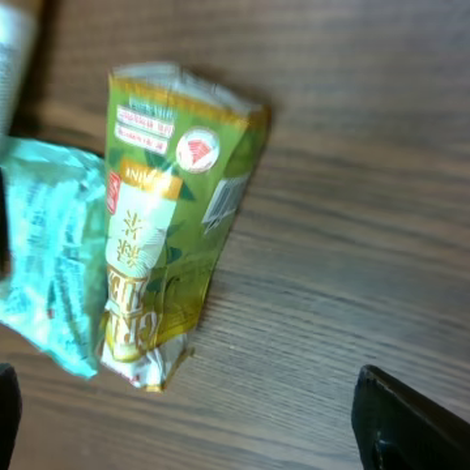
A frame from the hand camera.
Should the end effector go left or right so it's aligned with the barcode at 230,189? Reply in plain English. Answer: To center on the barcode at 230,189, the arm must translate right.
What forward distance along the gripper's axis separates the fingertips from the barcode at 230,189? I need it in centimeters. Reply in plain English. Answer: The fingertips would draw even with the barcode at 230,189 after a forward move of 8.4 cm.
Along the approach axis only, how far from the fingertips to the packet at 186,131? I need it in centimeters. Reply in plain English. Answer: The forward offset of the packet at 186,131 from the gripper's fingertips along the gripper's pointing direction is 7.5 cm.
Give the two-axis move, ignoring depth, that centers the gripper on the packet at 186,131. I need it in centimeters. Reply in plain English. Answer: In the wrist camera view, aligning the jaws with the packet at 186,131 takes a move of 0.0 cm right and 4.3 cm up.
